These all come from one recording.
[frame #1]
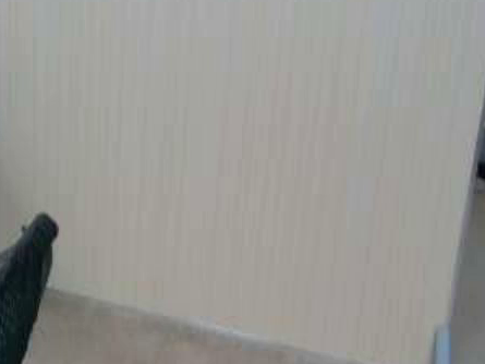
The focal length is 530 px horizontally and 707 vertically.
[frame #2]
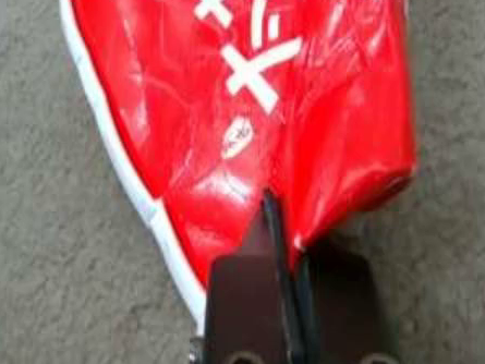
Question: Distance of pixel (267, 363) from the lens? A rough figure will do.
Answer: 0.1 m

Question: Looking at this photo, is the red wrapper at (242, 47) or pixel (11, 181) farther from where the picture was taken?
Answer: pixel (11, 181)

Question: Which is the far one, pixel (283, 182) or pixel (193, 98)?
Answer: pixel (193, 98)

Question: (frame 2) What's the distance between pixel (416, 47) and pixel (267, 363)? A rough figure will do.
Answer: 0.1 m

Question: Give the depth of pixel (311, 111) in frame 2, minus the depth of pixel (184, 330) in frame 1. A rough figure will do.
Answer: -1.2 m

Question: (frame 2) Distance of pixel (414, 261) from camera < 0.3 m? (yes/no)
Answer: yes

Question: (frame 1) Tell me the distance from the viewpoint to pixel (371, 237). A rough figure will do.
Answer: 1.2 m

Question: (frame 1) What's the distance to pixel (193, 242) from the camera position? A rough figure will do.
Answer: 1.3 m

